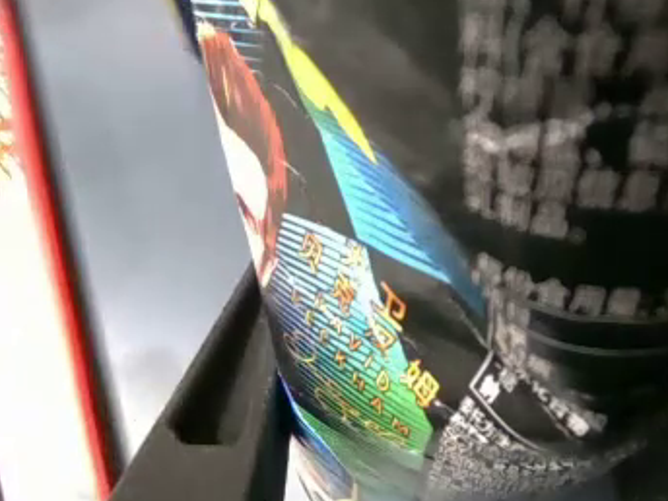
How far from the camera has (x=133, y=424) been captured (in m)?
0.226

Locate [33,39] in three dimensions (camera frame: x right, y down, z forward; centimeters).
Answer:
(-14.8, -10.5, 33.5)

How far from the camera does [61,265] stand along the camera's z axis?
262 mm

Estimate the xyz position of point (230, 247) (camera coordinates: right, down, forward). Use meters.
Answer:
(-0.040, -0.001, 0.255)

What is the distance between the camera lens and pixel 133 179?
28.1 cm

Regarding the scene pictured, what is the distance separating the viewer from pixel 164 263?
258 mm

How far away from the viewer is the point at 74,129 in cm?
30.0

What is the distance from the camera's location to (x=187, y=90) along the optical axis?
29.9cm

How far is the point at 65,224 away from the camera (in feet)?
0.896

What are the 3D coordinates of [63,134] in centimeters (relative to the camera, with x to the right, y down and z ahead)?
(-12.1, -5.2, 30.0)

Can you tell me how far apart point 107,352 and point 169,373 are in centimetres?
2.7

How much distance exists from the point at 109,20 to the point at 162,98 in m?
0.065

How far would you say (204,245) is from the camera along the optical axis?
258mm

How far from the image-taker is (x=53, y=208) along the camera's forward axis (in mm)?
277
